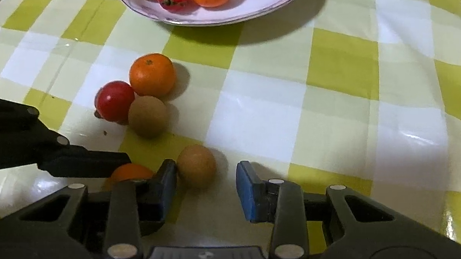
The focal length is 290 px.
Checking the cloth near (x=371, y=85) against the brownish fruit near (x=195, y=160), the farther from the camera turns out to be the cloth.
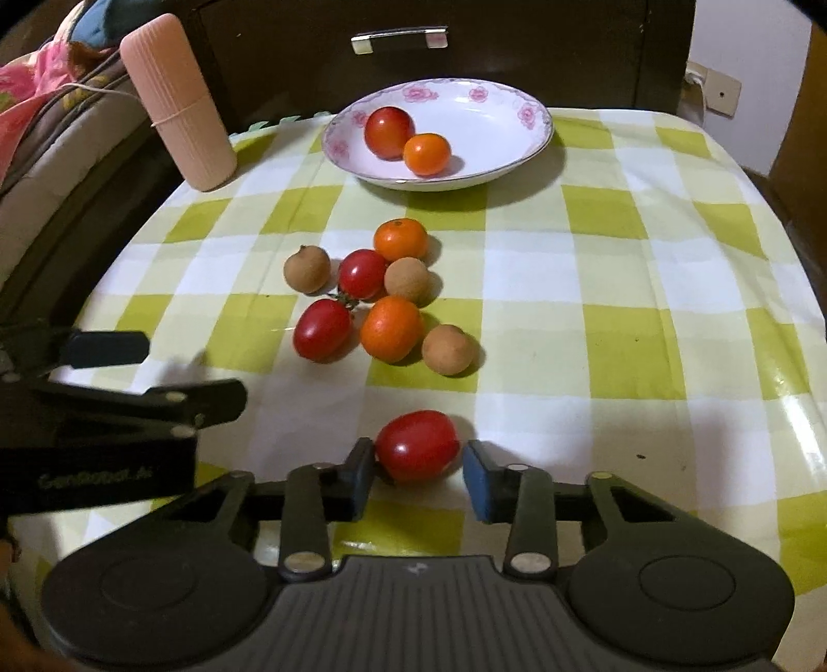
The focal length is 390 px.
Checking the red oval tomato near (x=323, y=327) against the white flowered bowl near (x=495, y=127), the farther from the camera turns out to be the white flowered bowl.
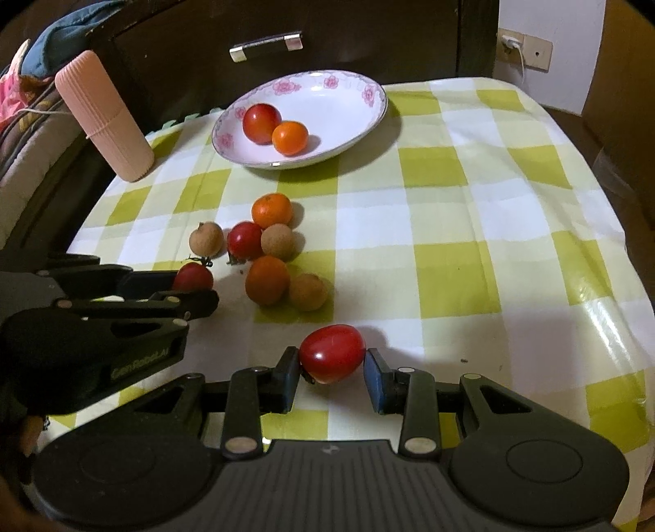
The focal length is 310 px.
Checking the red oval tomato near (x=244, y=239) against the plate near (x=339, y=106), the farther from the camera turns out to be the plate.
